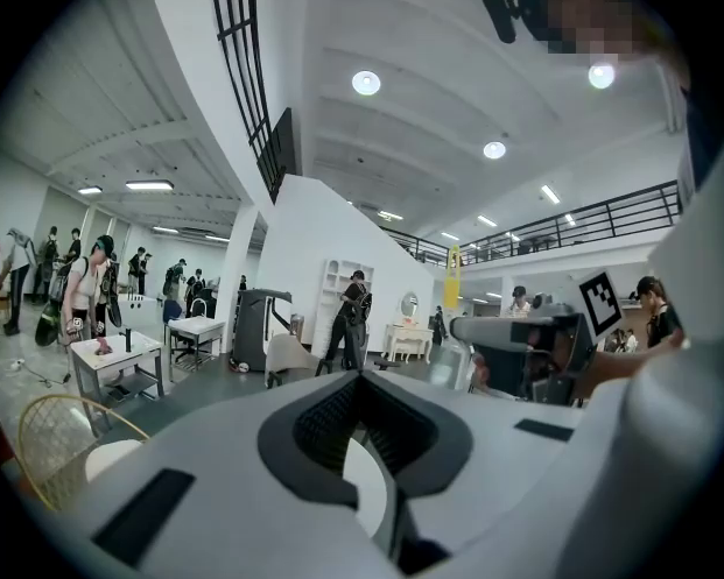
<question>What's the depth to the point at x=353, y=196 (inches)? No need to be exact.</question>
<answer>293 inches</answer>
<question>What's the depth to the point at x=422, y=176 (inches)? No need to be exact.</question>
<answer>215 inches</answer>
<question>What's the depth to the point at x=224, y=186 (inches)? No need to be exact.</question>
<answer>88 inches</answer>
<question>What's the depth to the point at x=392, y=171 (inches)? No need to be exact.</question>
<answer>219 inches</answer>
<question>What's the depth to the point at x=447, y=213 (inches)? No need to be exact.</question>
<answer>282 inches</answer>
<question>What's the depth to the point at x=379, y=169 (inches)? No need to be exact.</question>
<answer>219 inches</answer>
